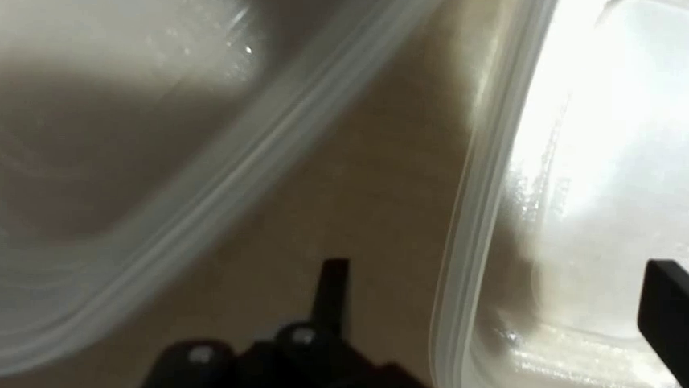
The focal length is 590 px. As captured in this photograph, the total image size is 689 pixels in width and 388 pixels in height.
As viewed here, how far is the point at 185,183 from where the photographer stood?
0.214 m

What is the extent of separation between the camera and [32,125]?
21.1 cm

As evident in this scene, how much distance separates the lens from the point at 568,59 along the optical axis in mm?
219

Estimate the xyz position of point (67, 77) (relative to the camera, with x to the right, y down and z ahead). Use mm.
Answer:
(-94, -39, 210)

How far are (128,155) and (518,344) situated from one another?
16.3 cm

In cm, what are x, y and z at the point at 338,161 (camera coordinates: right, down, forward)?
(-0.2, -1.2, 22.0)

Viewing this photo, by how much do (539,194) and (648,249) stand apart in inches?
2.01

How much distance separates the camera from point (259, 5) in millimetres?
209

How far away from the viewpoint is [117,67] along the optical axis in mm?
210

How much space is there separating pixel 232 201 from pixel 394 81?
0.240 feet

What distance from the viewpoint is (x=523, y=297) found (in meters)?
0.228

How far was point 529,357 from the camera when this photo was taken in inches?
9.08

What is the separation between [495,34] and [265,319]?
0.449 feet

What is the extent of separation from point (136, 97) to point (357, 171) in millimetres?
81

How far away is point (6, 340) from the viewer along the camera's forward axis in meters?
0.212

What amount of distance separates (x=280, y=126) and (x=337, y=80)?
0.026 meters

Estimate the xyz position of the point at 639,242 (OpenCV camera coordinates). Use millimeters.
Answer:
(117, 19, 227)

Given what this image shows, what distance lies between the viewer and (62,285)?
8.36 inches
